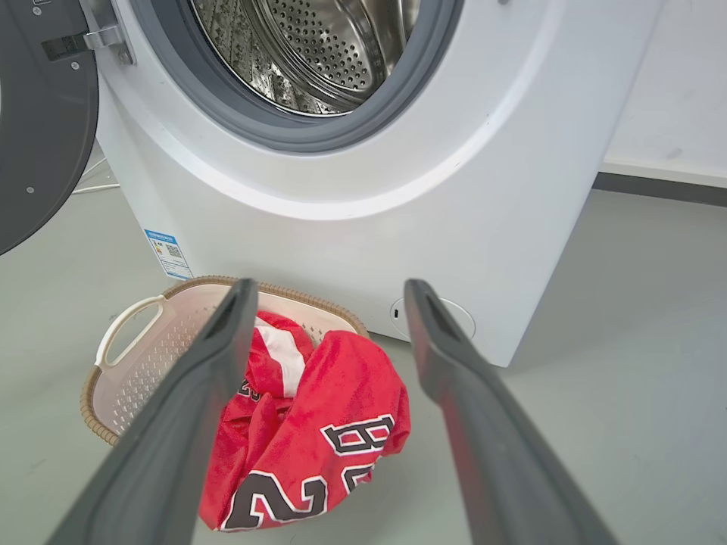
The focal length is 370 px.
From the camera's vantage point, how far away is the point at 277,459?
0.985ft

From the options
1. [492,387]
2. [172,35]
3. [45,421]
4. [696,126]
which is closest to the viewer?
[492,387]

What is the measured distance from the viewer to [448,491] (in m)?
0.459

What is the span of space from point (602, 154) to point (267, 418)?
37.7 centimetres

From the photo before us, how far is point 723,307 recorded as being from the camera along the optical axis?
2.201 ft

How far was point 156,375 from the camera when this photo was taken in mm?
475

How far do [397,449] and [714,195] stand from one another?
38.38 inches

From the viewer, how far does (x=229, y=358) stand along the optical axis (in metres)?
0.082

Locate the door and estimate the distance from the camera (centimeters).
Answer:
[45,137], 37.1 centimeters

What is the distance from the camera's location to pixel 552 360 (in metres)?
0.596

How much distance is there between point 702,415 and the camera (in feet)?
1.741

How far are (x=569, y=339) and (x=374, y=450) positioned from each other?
450 millimetres

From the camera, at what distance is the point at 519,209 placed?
0.374 m

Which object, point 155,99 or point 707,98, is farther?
point 707,98

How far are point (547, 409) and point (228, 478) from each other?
44.1 centimetres

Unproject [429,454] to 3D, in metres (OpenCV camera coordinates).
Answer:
(0.083, 0.235, 0.491)

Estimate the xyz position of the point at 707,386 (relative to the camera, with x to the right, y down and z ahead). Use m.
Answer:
(0.493, 0.164, 0.563)

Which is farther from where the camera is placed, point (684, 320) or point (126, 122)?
point (684, 320)
